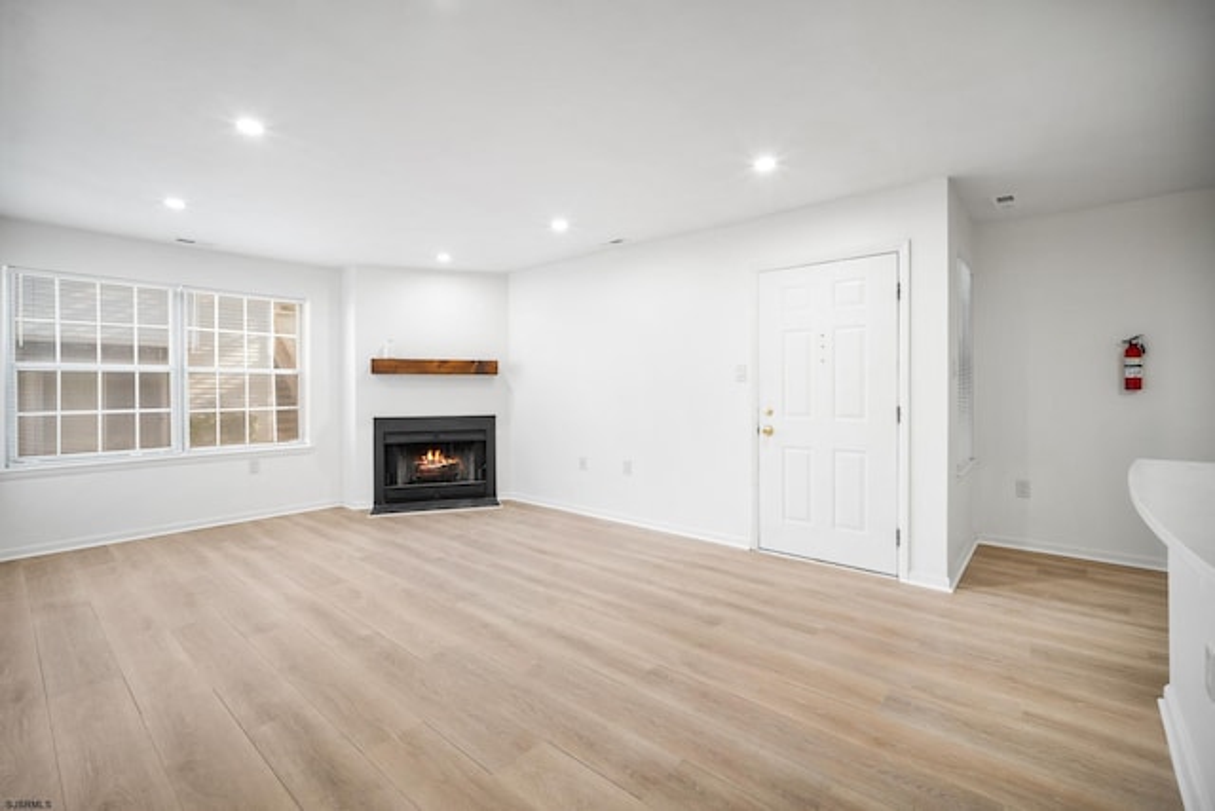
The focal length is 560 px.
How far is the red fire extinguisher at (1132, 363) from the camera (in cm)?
384.0
